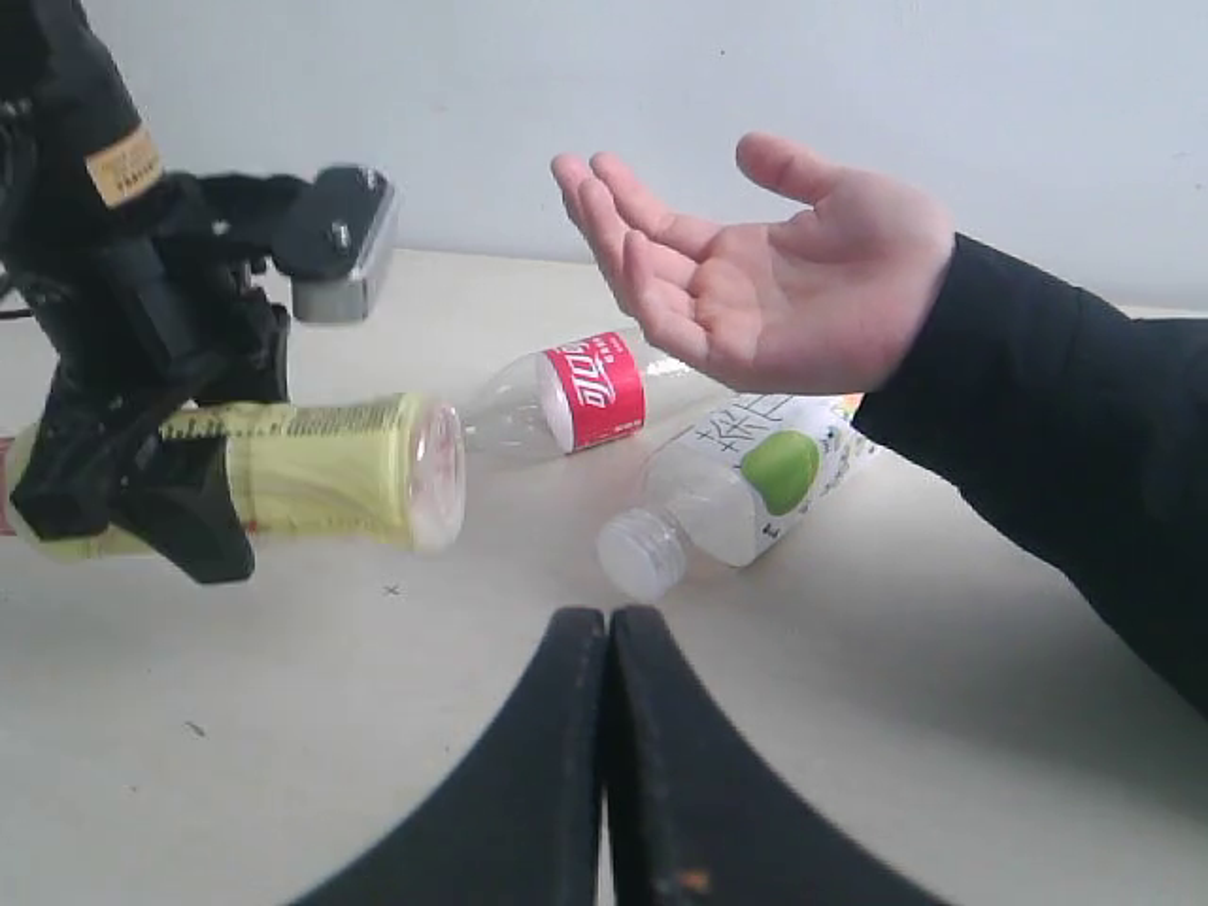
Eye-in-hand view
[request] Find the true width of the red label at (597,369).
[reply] 46 mm
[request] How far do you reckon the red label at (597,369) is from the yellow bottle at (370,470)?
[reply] 232 mm
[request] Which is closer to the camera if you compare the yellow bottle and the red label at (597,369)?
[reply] The yellow bottle
